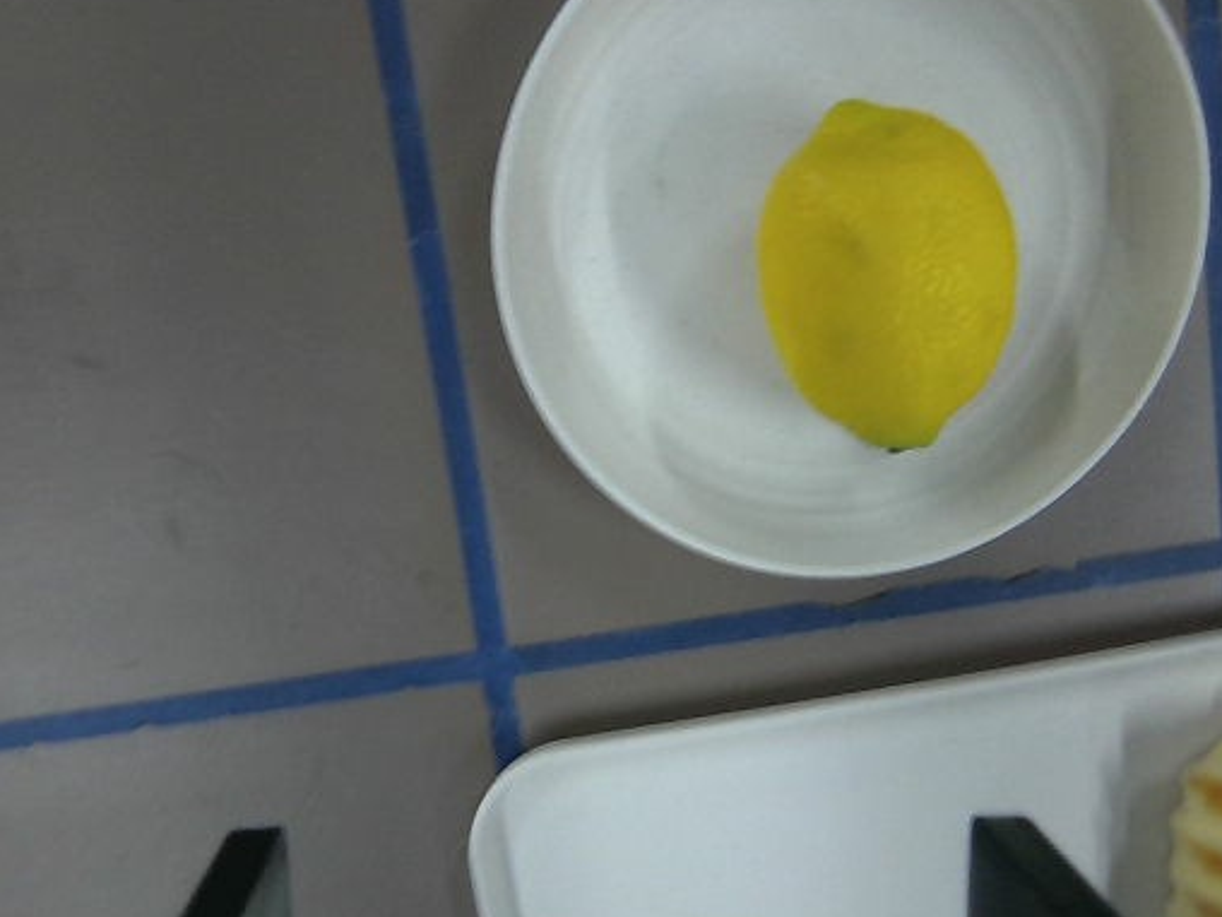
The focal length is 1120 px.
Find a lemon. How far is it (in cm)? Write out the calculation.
Position in the image: (884, 229)
Opposite edges: (887, 107), (887, 446)
Span in pixels = 446 - 107 = 339 px
Real span ≈ 8.7 cm
Depth = focal length * real span / span in pixels = 1120 * 8.7 / 339 = 28.7 cm
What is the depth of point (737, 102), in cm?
32.4
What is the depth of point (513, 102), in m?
0.328
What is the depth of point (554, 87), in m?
0.309
